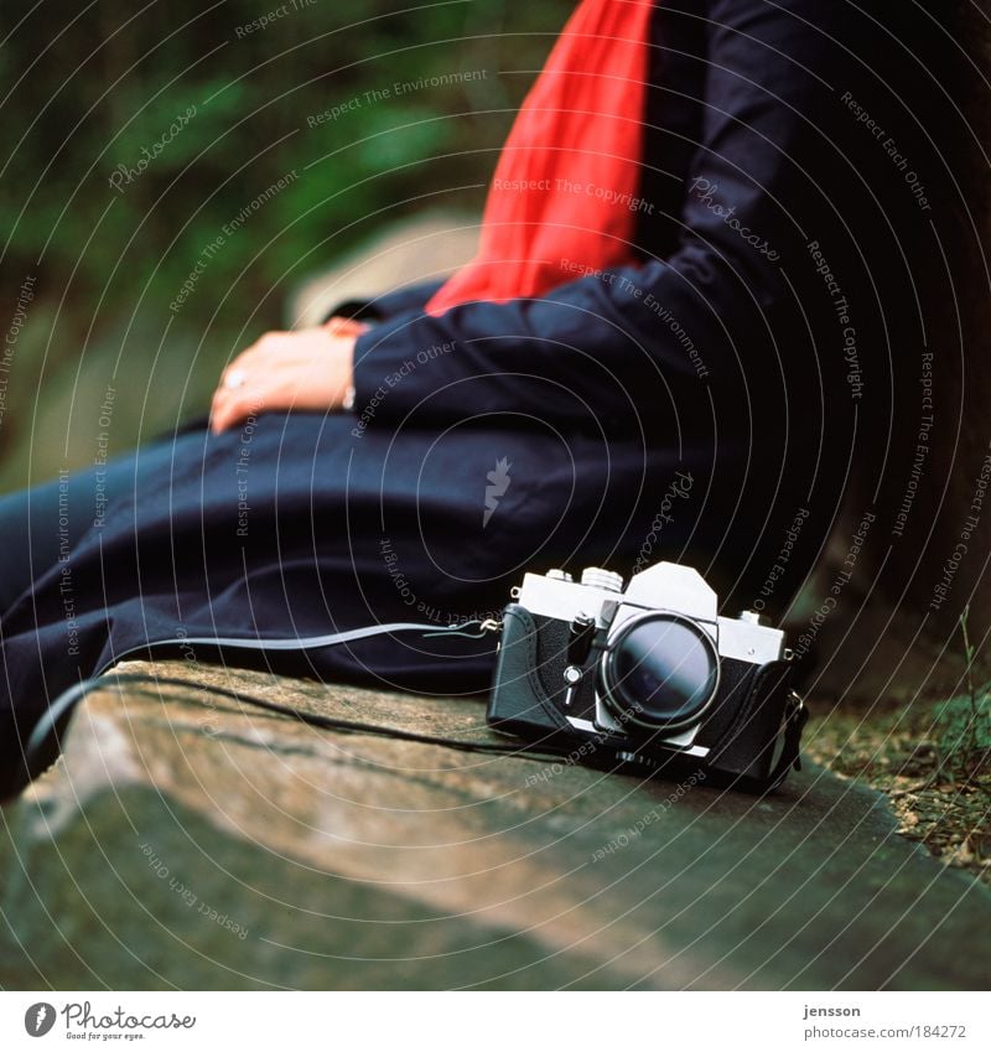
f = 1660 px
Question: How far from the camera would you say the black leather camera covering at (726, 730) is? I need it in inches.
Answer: 29.9 inches

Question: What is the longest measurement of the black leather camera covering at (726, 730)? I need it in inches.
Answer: 5.7 inches

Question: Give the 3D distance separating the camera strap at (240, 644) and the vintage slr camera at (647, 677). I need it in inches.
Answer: 7.4 inches

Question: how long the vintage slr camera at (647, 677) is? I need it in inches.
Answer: 5.6 inches

